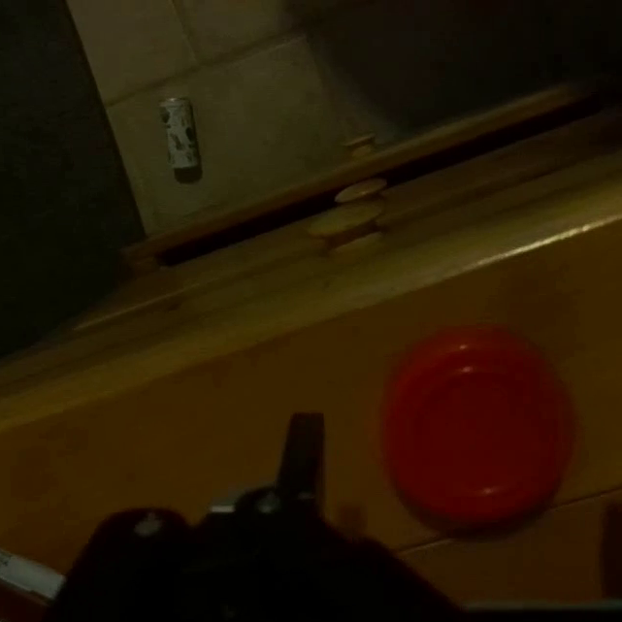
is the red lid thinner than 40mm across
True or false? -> False
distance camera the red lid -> About 203mm
